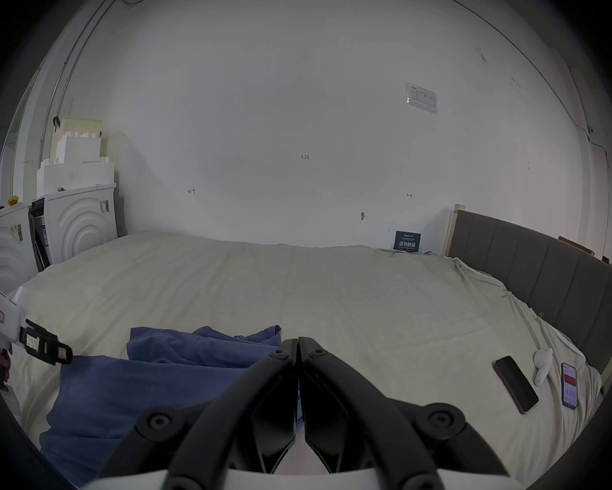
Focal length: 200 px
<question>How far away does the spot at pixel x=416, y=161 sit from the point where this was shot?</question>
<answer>Approximately 0.981 metres.</answer>
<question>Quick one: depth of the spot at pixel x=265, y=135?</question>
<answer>Approximately 0.943 metres.</answer>
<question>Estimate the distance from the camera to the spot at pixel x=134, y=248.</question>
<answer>Approximately 0.709 metres.</answer>
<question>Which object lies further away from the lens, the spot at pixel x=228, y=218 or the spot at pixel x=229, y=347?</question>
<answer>The spot at pixel x=228, y=218.</answer>
